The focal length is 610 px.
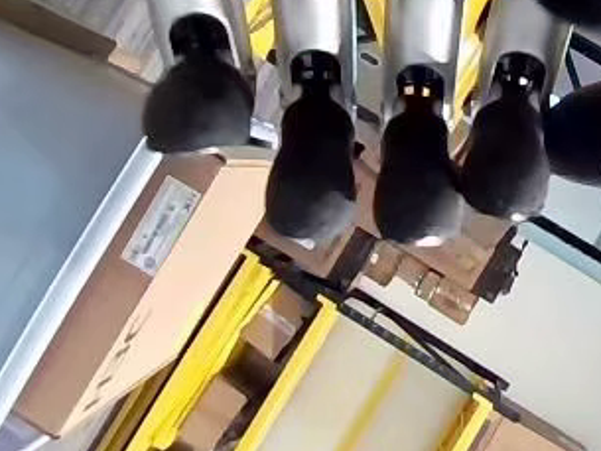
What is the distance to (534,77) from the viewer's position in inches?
4.50

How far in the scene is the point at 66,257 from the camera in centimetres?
62.4

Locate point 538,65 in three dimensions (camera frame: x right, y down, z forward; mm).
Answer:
(46, -31, 114)

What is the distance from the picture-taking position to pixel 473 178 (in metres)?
0.11

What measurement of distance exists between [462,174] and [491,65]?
24 millimetres

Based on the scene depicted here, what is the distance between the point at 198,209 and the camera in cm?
69.6

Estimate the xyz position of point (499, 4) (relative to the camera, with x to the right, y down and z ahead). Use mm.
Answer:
(39, -43, 115)

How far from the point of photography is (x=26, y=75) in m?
0.64

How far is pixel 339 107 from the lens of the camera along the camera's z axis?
0.13 m

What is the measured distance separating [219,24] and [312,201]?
4.3 centimetres

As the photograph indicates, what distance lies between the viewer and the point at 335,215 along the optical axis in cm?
11.7

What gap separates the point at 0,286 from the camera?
63.6 cm

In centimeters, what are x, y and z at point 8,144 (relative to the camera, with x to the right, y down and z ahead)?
(-26.9, -7.8, 64.0)

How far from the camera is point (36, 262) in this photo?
0.63 metres

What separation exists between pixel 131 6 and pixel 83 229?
0.59 metres
